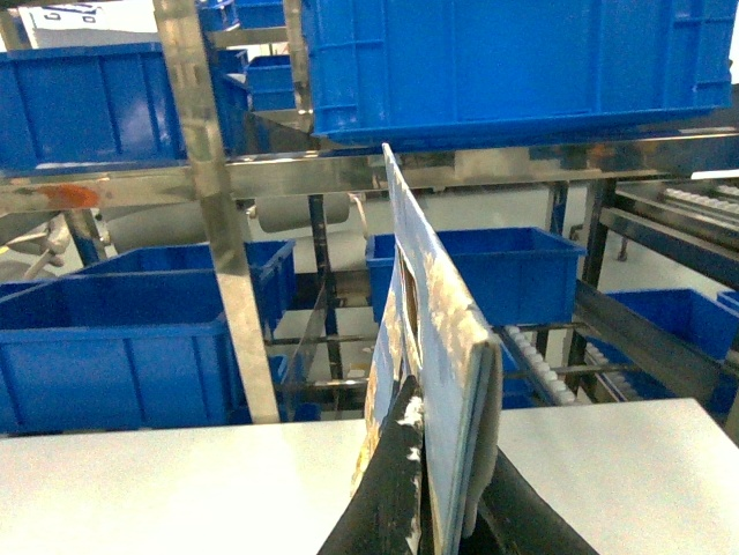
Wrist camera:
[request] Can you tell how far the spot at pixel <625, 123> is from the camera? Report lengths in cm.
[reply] The depth is 46.8 cm.
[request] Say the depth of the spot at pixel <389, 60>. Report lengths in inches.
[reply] Roughly 16.7 in.
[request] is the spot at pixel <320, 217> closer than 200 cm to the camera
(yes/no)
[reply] yes
